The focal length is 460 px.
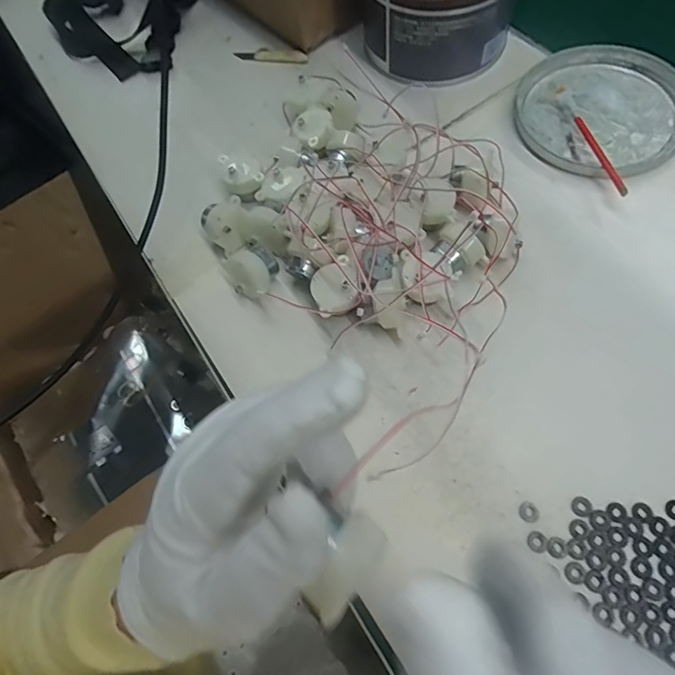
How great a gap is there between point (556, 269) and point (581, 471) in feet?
0.451

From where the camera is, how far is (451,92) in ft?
1.297

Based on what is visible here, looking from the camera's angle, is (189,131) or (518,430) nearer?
(518,430)

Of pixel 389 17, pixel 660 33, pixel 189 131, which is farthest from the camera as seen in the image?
pixel 660 33

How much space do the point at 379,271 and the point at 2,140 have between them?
138.8cm

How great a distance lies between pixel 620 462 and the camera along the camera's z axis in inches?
10.51

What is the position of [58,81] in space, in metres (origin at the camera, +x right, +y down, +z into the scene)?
(-0.284, -0.261, 0.470)

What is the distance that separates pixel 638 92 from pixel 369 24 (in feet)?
0.777

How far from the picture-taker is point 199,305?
343mm

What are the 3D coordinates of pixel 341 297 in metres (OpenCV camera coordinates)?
(0.003, -0.026, 0.302)

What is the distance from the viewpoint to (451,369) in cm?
30.0

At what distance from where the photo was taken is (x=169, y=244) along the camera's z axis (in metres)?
0.370

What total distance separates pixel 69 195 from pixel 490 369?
22.27 inches

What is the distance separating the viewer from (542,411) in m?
0.285

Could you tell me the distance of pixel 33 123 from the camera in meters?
1.202

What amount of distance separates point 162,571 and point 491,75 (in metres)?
0.437

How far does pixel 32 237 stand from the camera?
0.593m

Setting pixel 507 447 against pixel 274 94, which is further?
pixel 274 94

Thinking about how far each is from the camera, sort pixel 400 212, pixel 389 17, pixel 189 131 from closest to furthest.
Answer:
pixel 400 212 → pixel 389 17 → pixel 189 131

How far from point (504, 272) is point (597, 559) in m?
0.184

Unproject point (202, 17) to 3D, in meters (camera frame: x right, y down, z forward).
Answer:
(-0.141, -0.333, 0.481)

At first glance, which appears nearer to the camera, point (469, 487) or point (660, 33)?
point (469, 487)

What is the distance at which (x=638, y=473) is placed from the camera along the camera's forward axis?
0.264 meters
